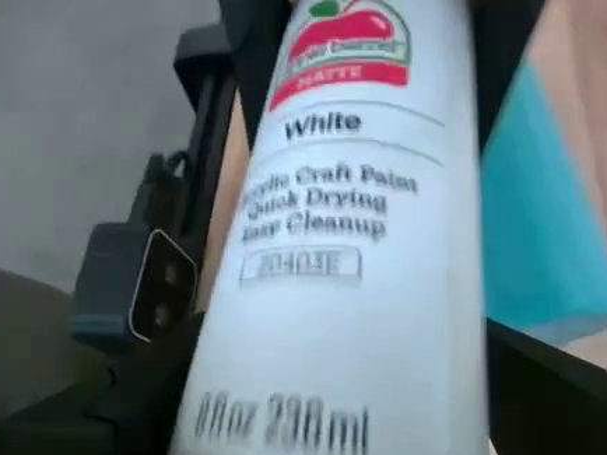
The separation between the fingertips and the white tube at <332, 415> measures 5.2 cm.
